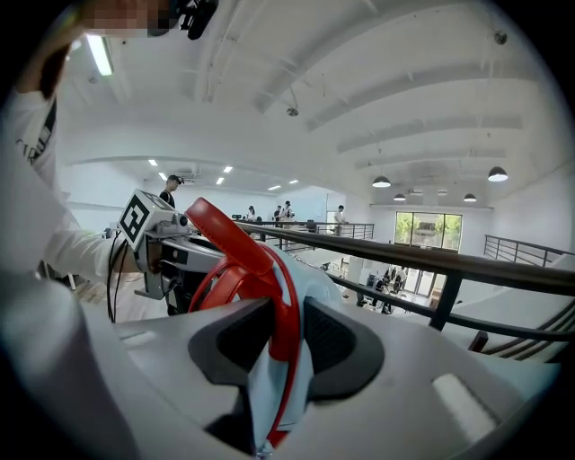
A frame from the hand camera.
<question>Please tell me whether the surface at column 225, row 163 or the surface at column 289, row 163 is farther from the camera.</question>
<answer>the surface at column 289, row 163</answer>
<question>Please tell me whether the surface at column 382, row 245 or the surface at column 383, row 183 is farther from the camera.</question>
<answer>the surface at column 383, row 183</answer>
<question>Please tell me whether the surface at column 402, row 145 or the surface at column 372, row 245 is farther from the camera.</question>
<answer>the surface at column 402, row 145</answer>
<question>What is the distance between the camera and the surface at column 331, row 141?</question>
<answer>4.08 m</answer>
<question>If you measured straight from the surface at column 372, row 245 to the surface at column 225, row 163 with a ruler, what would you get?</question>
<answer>3.22 m</answer>
